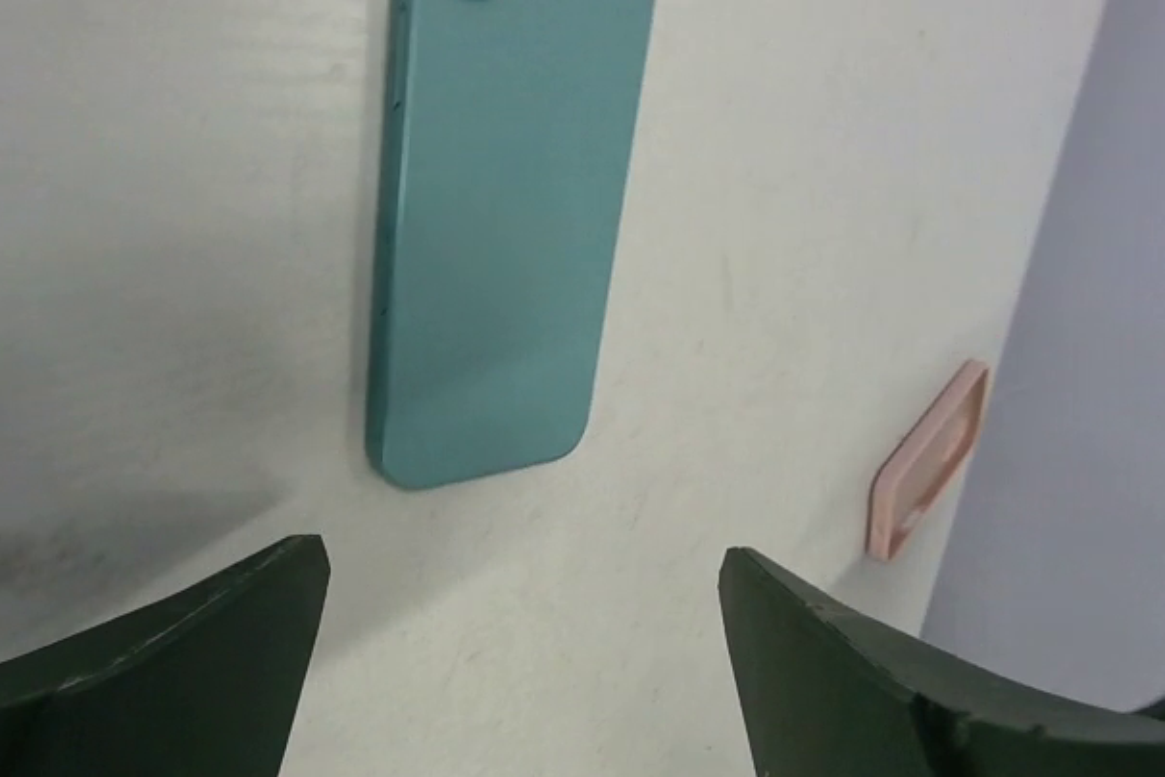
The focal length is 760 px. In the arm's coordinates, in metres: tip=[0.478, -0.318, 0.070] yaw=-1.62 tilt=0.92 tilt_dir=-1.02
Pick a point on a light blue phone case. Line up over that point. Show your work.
Light blue phone case: pixel (514, 95)
Going straight down, the gripper lands at: (375, 483)
Gap right in the picture: about 0.038 m
Gap up in the picture: about 0.084 m
Picture right, in the arm's axes = (cos(yaw), sin(yaw)) = (cos(-1.62), sin(-1.62)) = (-0.049, -0.999)
Picture up, in the arm's axes = (-sin(yaw), cos(yaw)) = (0.999, -0.049)
Move = gap right * picture right + gap up * picture up = 0.038 * (-0.049, -0.999) + 0.084 * (0.999, -0.049) = (0.082, -0.042) m
Goal = tip + move = (0.478, -0.318) + (0.082, -0.042) = (0.560, -0.360) m
Length of the move = sqrt(0.082^2 + (-0.042)^2) = 0.092 m
Already lined up (within 0.02 m)? 0.092 >= 0.02, so no
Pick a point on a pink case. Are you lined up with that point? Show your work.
Pink case: pixel (937, 447)
Going straight down, the gripper lands at: (375, 483)
Gap right in the picture: about 0.426 m
Gap up in the picture: about -0.115 m, after correcting for the viewing angle (in raw pixels, the point is above the landing spot)
Picture right, in the arm's axes = (cos(yaw), sin(yaw)) = (cos(-1.62), sin(-1.62)) = (-0.049, -0.999)
Picture up, in the arm's axes = (-sin(yaw), cos(yaw)) = (0.999, -0.049)
Move = gap right * picture right + gap up * picture up = 0.426 * (-0.049, -0.999) + (-0.115) * (0.999, -0.049) = (-0.136, -0.420) m
Goal = tip + move = (0.478, -0.318) + (-0.136, -0.420) = (0.342, -0.738) m
Length of the move = sqrt((-0.136)^2 + (-0.420)^2) = 0.441 m
Lined up (within 0.02 m)? 0.441 >= 0.02, so no
